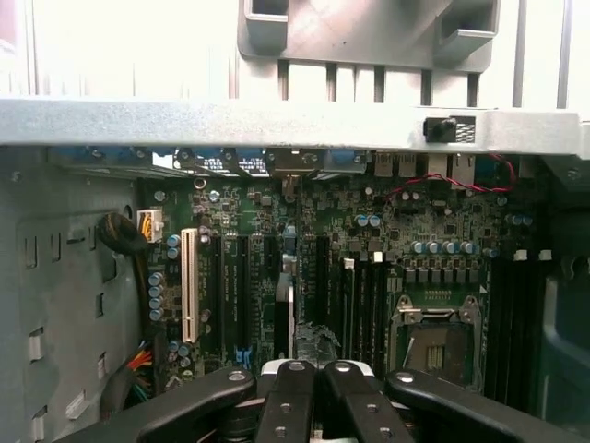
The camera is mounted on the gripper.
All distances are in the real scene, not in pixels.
Measure how far point column 403, row 392 and point column 324, row 147 are from each other.

8.4 centimeters

What's the length of the vector from point column 472, row 252 to point column 261, row 298?

17.3 centimeters

Along the viewing direction, how far away is point column 324, row 147?

13.4 centimeters

I want to know how far point column 194, row 265 is from point column 221, row 117.

17.0 centimeters

So how far away from us is point column 194, row 265 in this picture?

27.7 centimeters

Is distance camera to point column 403, row 392 smaller than 18 centimeters? Yes or no?

yes

I'd like the distance from the camera to point column 221, row 117.

12.9 centimeters

Estimate how far from the lens point column 261, row 298 is.

28.8 centimeters

